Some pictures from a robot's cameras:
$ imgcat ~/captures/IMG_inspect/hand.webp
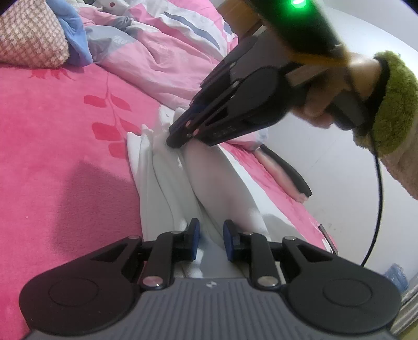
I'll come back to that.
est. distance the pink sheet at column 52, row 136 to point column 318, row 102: 0.246 meters
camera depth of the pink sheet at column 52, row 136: 0.139 meters
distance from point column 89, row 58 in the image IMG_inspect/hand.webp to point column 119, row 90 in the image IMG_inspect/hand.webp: 0.104 meters
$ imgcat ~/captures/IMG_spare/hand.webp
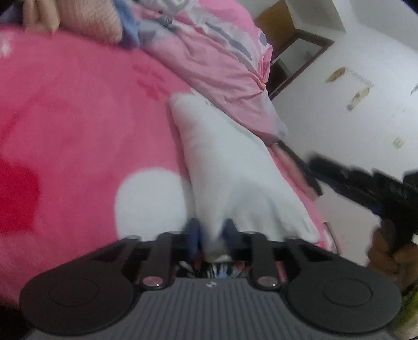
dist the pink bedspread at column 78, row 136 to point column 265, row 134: 0.766 meters
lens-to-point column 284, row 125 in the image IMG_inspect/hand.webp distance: 1.758 meters
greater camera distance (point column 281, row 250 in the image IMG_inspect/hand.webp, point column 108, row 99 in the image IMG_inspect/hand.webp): point column 108, row 99 in the image IMG_inspect/hand.webp
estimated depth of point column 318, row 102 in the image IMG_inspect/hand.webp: 0.138 meters
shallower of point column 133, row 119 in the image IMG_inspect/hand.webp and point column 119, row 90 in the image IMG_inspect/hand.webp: point column 133, row 119 in the image IMG_inspect/hand.webp
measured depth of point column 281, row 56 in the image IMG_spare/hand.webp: 2.502 meters
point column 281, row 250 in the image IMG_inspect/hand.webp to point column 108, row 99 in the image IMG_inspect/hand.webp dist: 0.346 meters
